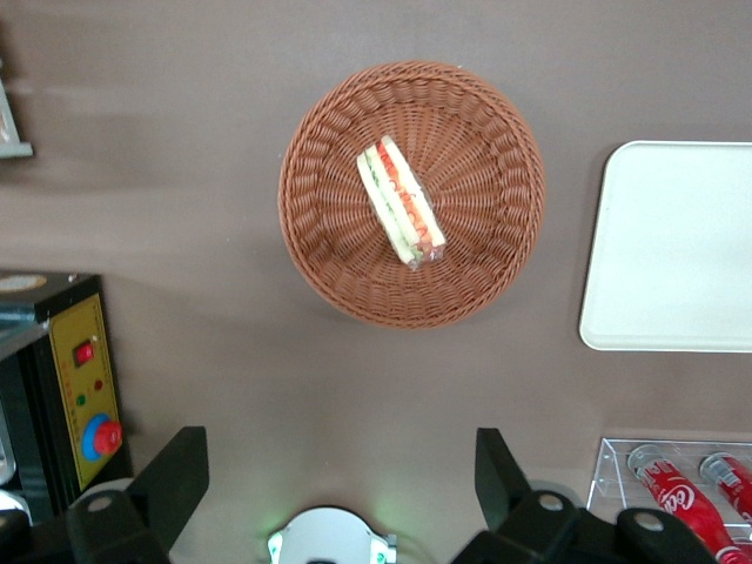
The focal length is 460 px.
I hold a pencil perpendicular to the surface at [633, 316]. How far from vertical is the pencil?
0°
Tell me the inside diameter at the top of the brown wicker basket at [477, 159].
27 centimetres
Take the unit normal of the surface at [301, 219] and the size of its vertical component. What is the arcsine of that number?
30°
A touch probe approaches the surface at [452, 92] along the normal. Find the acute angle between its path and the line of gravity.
66°
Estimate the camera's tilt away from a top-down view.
17°
